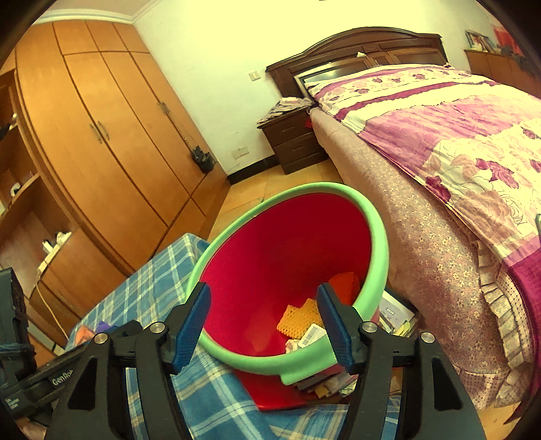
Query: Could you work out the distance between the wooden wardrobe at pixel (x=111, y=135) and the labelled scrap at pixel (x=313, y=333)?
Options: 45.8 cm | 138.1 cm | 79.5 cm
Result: 138.1 cm
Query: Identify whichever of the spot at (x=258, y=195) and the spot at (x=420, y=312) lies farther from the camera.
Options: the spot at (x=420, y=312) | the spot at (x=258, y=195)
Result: the spot at (x=258, y=195)
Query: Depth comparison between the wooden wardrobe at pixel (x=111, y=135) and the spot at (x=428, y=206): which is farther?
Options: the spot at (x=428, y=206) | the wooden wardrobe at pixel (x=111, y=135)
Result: the wooden wardrobe at pixel (x=111, y=135)
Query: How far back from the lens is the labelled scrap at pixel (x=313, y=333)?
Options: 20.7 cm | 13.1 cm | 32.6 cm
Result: 32.6 cm
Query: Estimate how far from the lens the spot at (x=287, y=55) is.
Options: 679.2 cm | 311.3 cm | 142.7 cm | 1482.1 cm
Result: 142.7 cm
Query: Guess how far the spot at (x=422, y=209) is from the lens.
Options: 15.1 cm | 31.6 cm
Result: 31.6 cm
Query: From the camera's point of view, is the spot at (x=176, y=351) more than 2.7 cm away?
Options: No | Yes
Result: Yes
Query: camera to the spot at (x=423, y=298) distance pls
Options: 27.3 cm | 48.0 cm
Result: 27.3 cm
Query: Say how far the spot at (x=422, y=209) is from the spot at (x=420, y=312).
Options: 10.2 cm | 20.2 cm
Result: 20.2 cm
